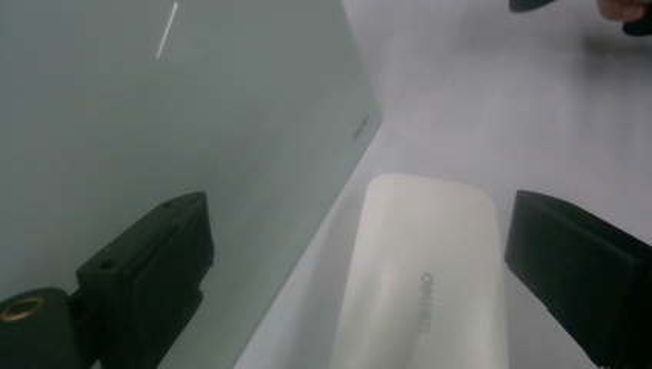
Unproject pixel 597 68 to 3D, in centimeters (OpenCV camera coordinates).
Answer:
(20.4, -8.7, 24.9)

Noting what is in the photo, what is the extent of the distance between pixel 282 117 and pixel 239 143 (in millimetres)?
27

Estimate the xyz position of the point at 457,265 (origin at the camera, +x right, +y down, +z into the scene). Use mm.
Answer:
(58, 35, 147)

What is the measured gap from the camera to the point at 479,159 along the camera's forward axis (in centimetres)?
20.4

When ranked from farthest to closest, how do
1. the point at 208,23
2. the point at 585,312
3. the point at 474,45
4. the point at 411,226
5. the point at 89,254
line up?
1. the point at 474,45
2. the point at 411,226
3. the point at 208,23
4. the point at 89,254
5. the point at 585,312

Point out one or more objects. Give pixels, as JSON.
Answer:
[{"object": "white eraser", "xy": [426, 277]}]

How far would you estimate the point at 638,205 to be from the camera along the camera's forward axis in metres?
0.182

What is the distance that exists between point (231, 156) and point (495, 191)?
147 millimetres

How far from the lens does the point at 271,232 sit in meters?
0.153

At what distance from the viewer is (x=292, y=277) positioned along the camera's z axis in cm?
16.7

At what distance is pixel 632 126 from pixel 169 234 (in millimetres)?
277

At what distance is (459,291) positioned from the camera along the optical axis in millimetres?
140

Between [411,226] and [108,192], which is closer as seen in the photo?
[108,192]

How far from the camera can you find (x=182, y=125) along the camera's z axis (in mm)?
111

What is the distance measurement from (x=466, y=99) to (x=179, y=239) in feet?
0.730

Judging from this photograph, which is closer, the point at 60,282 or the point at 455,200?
the point at 60,282

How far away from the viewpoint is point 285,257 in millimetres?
163

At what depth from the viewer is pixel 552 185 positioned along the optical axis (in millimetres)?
191
